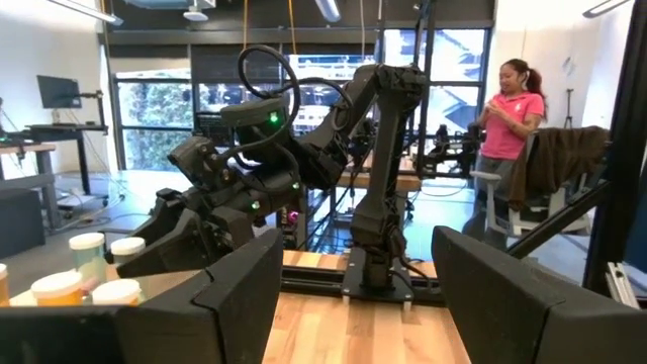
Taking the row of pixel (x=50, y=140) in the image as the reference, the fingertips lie below it.
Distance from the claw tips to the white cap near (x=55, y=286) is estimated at 232 millimetres.
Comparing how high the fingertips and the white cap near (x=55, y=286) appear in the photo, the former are higher.
